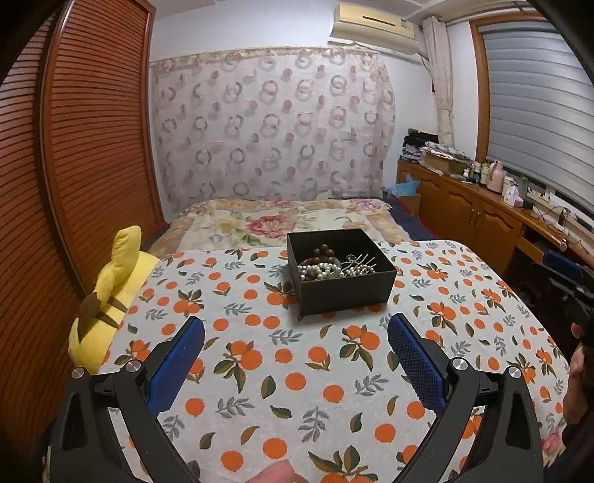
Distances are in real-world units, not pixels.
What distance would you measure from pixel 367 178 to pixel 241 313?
2187mm

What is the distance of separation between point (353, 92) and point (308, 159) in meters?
0.82

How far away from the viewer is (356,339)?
0.834ft

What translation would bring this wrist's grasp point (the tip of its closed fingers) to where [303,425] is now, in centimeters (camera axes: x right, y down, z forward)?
(0.7, 12.4, 3.6)

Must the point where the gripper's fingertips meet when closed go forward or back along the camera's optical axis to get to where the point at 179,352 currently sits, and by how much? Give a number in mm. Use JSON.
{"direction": "back", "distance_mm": 49}

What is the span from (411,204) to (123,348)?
2.10 m

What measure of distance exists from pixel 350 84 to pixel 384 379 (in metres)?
2.29

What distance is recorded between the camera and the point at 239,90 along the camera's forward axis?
5.305 feet

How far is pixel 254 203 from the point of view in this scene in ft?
4.79

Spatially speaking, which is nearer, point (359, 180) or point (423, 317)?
point (423, 317)

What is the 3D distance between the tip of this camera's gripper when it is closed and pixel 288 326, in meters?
0.15

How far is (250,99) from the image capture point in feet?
5.51

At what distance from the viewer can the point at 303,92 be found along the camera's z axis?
170.1 cm

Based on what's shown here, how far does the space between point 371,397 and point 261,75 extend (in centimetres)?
224.7

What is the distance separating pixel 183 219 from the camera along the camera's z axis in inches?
45.97

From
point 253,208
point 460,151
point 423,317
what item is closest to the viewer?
point 423,317

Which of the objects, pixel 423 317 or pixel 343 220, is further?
pixel 343 220

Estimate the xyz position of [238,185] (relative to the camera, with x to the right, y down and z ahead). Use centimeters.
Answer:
(-55.4, -64.5, 206.7)

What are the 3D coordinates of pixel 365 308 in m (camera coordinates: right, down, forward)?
(0.094, 0.077, 0.299)

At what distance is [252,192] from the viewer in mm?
2123

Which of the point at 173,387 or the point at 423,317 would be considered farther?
the point at 423,317

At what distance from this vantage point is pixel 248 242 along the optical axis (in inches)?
40.72

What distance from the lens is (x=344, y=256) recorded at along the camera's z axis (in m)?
0.39

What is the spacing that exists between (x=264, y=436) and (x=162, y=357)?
5.97 inches

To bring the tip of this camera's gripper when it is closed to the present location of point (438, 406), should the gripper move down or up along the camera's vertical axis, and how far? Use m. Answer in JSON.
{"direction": "down", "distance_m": 0.017}

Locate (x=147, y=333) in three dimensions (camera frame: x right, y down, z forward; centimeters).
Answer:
(-20.1, 10.8, 24.5)

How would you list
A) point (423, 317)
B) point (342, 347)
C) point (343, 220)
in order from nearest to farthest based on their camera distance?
point (342, 347), point (423, 317), point (343, 220)
